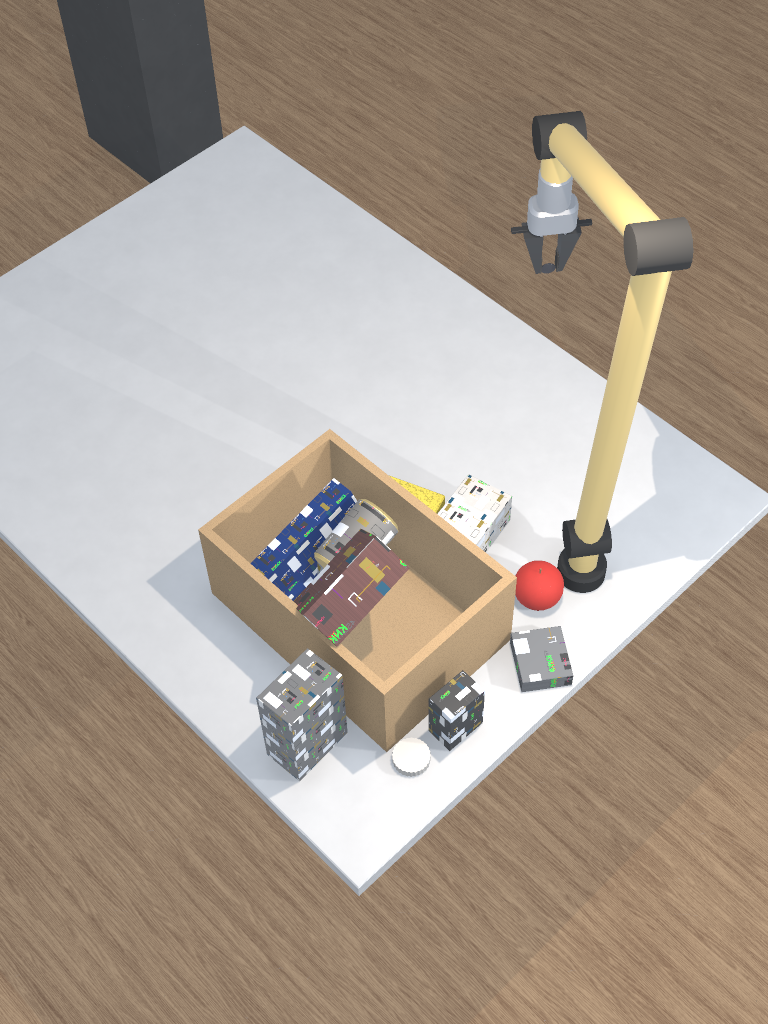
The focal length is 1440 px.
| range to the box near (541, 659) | 2.1 metres |
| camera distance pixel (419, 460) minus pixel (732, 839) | -0.5 metres |
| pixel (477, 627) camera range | 2.0 metres |
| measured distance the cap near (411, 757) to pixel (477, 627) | 0.2 metres |
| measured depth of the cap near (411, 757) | 2.0 metres |
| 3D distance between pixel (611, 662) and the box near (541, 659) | 1.1 metres |
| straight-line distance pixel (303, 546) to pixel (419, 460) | 0.4 metres |
